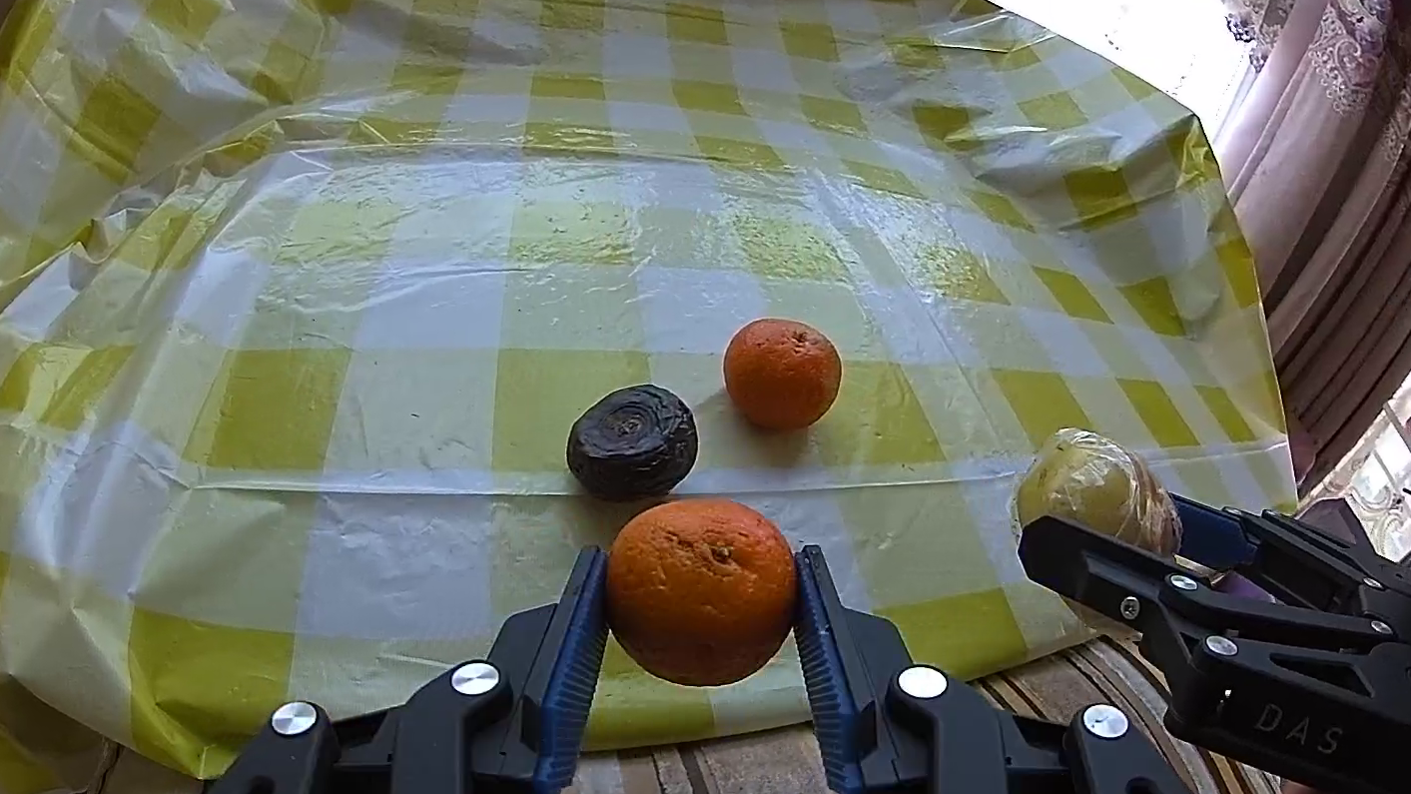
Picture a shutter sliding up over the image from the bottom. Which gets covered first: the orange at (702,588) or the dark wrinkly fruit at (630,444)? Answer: the orange
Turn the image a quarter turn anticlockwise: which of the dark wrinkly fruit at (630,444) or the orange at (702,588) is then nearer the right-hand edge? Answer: the orange
